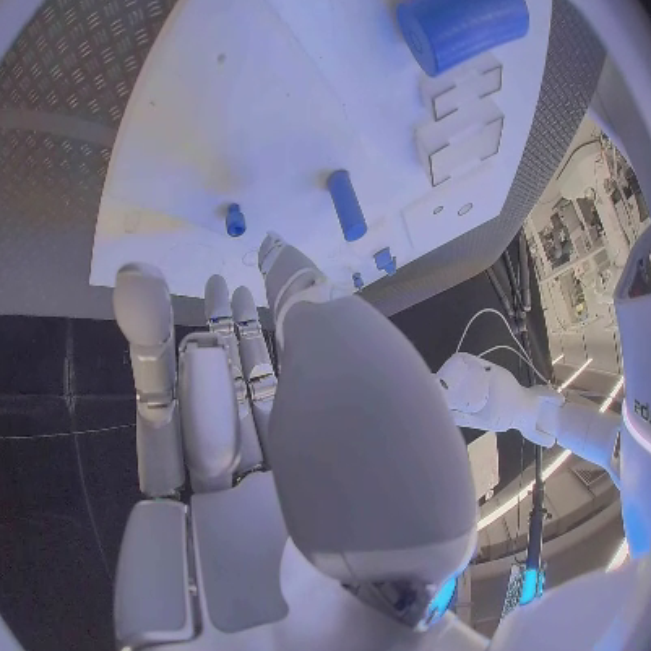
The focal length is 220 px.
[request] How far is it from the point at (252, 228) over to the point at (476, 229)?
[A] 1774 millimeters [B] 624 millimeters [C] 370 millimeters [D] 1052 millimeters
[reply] [C] 370 millimeters
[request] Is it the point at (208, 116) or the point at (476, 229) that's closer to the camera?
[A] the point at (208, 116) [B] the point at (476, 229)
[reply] [A] the point at (208, 116)
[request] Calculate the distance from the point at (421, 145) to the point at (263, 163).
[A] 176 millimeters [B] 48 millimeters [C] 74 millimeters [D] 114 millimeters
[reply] [D] 114 millimeters
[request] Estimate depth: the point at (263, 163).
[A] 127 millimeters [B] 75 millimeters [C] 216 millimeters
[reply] [A] 127 millimeters
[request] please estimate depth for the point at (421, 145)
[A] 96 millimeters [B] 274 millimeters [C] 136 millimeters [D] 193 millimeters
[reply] [C] 136 millimeters
